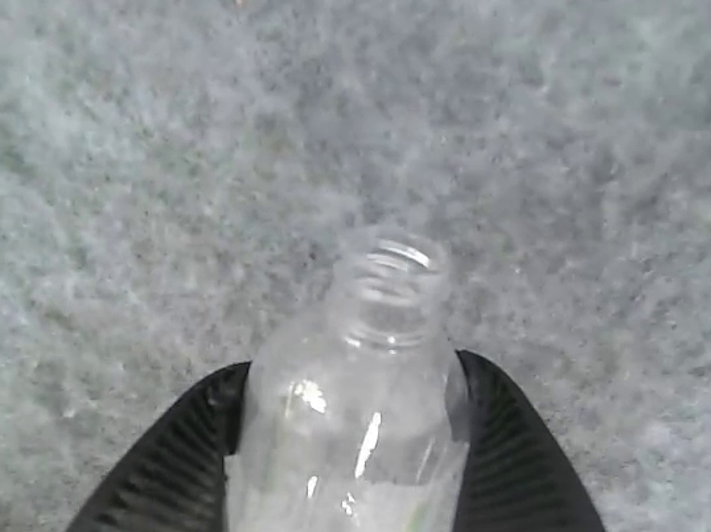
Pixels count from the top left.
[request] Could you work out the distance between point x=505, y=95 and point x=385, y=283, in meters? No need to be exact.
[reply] 0.05 meters.
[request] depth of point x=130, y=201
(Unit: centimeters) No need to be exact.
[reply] 14 centimeters.
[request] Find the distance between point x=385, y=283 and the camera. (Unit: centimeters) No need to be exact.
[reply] 13 centimeters.
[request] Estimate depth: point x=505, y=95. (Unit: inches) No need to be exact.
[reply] 5 inches.
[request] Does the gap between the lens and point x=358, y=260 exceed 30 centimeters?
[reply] No.
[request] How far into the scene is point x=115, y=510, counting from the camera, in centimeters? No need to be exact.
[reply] 9 centimeters.
